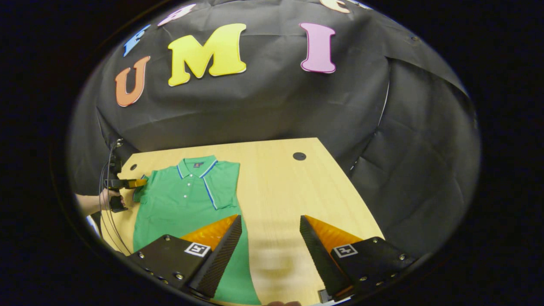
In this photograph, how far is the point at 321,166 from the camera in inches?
19.30

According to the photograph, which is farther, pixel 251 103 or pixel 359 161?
pixel 359 161

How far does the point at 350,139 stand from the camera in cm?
69.3

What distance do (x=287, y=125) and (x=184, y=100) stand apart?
494 millimetres

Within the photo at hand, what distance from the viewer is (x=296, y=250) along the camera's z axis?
0.235 meters

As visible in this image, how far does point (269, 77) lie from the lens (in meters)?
0.479

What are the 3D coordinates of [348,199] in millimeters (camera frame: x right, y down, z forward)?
(229, 157, 346)

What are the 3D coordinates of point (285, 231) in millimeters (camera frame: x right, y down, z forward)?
(32, 214, 283)

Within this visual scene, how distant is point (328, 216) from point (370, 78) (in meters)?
0.733

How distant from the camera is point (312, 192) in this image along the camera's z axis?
1.272 feet

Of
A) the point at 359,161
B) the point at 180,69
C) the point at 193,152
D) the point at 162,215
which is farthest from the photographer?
the point at 359,161

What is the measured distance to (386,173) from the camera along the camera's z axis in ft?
1.982

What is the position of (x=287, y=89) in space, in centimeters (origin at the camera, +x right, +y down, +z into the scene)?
(6.5, -29.8, 51.9)

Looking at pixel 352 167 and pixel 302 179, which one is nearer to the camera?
pixel 302 179

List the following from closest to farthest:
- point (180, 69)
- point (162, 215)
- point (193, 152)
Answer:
point (162, 215) < point (180, 69) < point (193, 152)

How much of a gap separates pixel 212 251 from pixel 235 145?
1.952ft

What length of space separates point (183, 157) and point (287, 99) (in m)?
0.560

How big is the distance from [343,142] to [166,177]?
0.888 meters

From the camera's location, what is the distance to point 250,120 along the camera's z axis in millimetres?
594

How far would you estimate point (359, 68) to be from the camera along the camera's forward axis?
0.448m

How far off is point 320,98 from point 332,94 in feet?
0.227

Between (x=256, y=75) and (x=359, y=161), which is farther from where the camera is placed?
(x=359, y=161)

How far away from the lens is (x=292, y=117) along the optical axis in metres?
0.606
